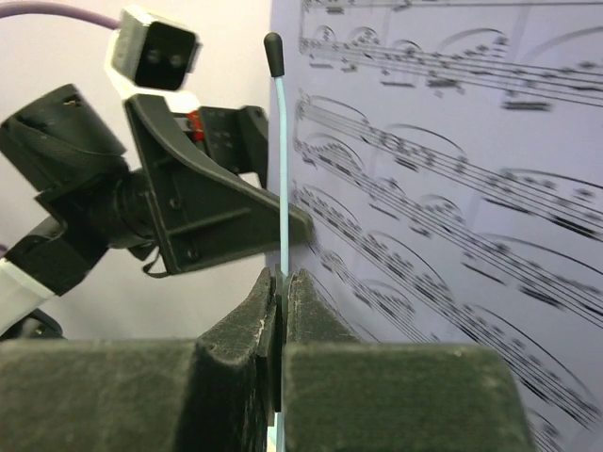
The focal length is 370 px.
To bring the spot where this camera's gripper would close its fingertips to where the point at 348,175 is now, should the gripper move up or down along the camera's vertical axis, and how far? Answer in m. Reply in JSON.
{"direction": "up", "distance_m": 0.041}

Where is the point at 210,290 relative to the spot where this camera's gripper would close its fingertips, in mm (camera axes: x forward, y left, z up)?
(639, 195, -112)

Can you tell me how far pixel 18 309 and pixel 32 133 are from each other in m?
0.19

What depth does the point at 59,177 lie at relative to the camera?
25.8 centimetres

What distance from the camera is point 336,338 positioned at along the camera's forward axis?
0.08 meters

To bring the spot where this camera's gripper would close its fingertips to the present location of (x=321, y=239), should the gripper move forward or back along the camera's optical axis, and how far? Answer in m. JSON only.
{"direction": "forward", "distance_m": 0.029}

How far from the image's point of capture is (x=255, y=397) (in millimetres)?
61

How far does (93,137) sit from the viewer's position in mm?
266

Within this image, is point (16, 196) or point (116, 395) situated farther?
point (16, 196)

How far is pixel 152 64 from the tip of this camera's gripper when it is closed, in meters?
0.18

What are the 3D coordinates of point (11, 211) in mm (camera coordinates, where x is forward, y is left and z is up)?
(614, 492, 29)

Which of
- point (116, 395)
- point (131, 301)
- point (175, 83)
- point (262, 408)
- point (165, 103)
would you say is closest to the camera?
point (116, 395)

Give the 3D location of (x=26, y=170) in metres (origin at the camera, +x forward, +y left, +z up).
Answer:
(0.261, 0.199, 0.041)

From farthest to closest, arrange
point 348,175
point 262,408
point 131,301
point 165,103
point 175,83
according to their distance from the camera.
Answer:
point 131,301
point 175,83
point 165,103
point 348,175
point 262,408

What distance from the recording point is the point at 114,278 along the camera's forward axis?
28.74 inches

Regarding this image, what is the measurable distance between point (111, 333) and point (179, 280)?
0.21 meters

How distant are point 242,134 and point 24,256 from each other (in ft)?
0.67

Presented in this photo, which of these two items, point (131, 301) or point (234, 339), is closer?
point (234, 339)

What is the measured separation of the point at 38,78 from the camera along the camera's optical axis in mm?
563

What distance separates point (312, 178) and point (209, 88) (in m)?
0.51

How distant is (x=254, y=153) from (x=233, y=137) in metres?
0.02

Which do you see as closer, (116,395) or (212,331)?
(116,395)

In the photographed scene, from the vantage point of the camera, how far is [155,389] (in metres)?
0.03

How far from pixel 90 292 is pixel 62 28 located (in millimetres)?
474

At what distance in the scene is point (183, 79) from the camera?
0.26 m

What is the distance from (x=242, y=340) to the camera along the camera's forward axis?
7.8cm

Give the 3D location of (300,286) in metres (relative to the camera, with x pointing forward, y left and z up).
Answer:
(0.118, 0.001, -0.019)
